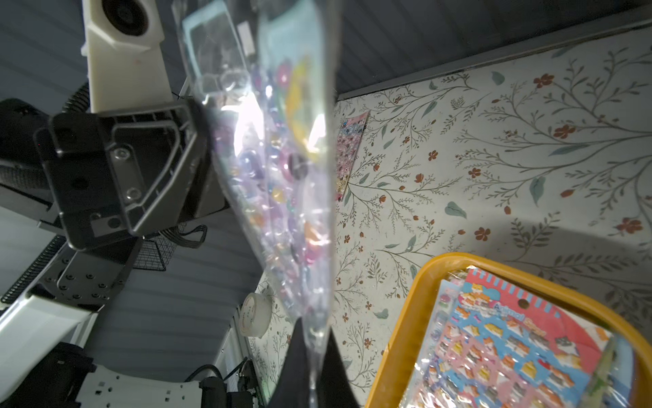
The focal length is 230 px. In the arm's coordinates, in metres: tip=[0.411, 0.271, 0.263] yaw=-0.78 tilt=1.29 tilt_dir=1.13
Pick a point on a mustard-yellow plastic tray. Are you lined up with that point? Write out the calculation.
Mustard-yellow plastic tray: pixel (401, 352)
Going straight down, the gripper lands at: (494, 365)
Gap right in the image ≈ -0.087 m
Gap up in the image ≈ 0.017 m
Image right, in the arm's axes = (cos(yaw), sin(yaw)) = (cos(-0.78), sin(-0.78)) = (0.711, -0.703)
Image up, in the arm's axes = (-sin(yaw), cos(yaw)) = (0.703, 0.711)
Move = gap right * image right + gap up * image up = -0.087 * (0.711, -0.703) + 0.017 * (0.703, 0.711) = (-0.050, 0.073) m
New position = tip + move = (0.411, 0.271) + (-0.050, 0.073) = (0.361, 0.344) m
Distance to move = sqrt((-0.050)^2 + 0.073^2) = 0.088 m
Lined up (within 0.02 m)? 0.088 >= 0.02, so no
